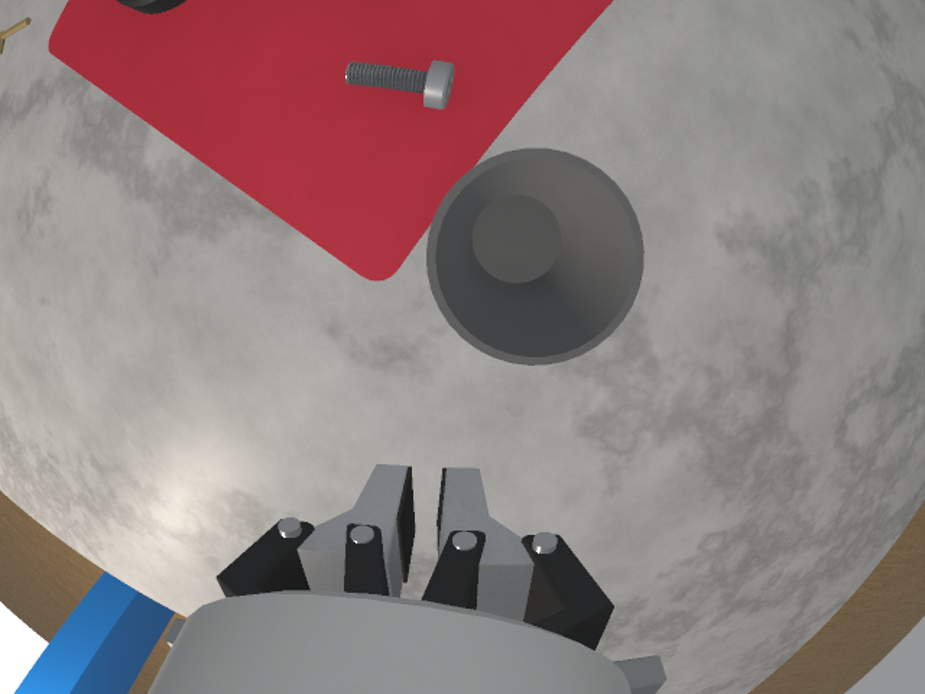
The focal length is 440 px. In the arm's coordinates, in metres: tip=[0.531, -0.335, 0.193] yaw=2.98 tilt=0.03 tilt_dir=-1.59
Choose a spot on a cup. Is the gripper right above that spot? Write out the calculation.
Cup: at (535, 256)
Where the gripper would land: (453, 341)
Error right in the picture ≈ 0.039 m
Error up in the picture ≈ 0.045 m
Picture right, in the arm's axes = (cos(yaw), sin(yaw)) = (cos(2.98), sin(2.98)) = (-0.987, 0.161)
Picture up, in the arm's axes = (-sin(yaw), cos(yaw)) = (-0.161, -0.987)
Move = error right * picture right + error up * picture up = 0.039 * (-0.987, 0.161) + 0.045 * (-0.161, -0.987) = (-0.046, -0.038) m
Target = tip + move = (0.531, -0.335) + (-0.046, -0.038) = (0.485, -0.373) m
Distance to move = sqrt((-0.046)^2 + (-0.038)^2) = 0.060 m
Lined up (within 0.02 m)? 0.060 >= 0.02, so no
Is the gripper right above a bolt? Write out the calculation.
Bolt: at (406, 80)
Where the gripper would land: (453, 341)
Error right in the picture ≈ -0.022 m
Error up in the picture ≈ 0.128 m
Picture right, in the arm's axes = (cos(yaw), sin(yaw)) = (cos(2.98), sin(2.98)) = (-0.987, 0.161)
Picture up, in the arm's axes = (-sin(yaw), cos(yaw)) = (-0.161, -0.987)
Move = error right * picture right + error up * picture up = -0.022 * (-0.987, 0.161) + 0.128 * (-0.161, -0.987) = (0.001, -0.130) m
Target = tip + move = (0.531, -0.335) + (0.001, -0.130) = (0.532, -0.465) m
Distance to move = sqrt(0.001^2 + (-0.130)^2) = 0.130 m
Lined up (within 0.02 m)? 0.130 >= 0.02, so no
